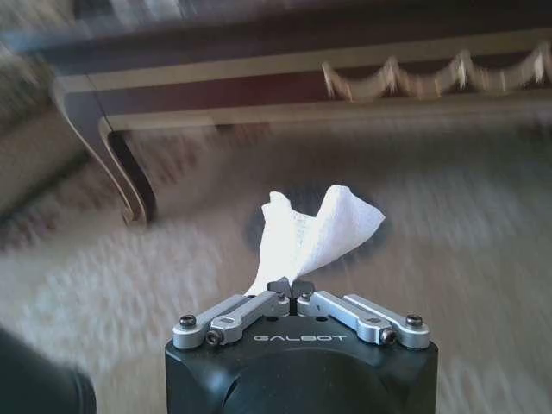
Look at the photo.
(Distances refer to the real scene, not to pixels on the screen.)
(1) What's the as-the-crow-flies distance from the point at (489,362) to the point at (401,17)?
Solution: ~0.544 meters
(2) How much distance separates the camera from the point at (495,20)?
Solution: ~0.462 meters
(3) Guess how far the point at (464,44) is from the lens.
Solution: ~0.489 meters
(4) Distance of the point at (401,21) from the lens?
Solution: ~0.489 meters
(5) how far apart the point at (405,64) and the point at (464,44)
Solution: ~0.082 meters
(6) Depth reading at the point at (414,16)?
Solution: ~0.480 meters
